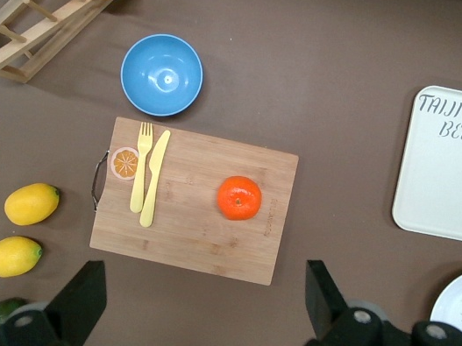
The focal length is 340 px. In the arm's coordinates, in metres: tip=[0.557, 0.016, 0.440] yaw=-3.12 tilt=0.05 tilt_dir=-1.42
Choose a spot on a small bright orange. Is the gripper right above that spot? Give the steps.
Small bright orange: pixel (239, 196)
Spot straight below the gripper: (224, 164)
Offset right in the picture: about 0.025 m
Offset up in the picture: about -0.046 m
Picture right, in the arm's axes = (cos(yaw), sin(yaw)) = (cos(-3.12), sin(-3.12)) = (-1.000, -0.022)
Picture up, in the arm's axes = (-sin(yaw), cos(yaw)) = (0.022, -1.000)
Move = offset right * picture right + offset up * picture up = 0.025 * (-1.000, -0.022) + (-0.046) * (0.022, -1.000) = (-0.026, 0.045) m
New position = tip + move = (0.557, 0.016) + (-0.026, 0.045) = (0.531, 0.061) m
Length of the move = sqrt((-0.026)^2 + 0.045^2) = 0.052 m
Lined up (within 0.02 m)? 0.052 >= 0.02, so no
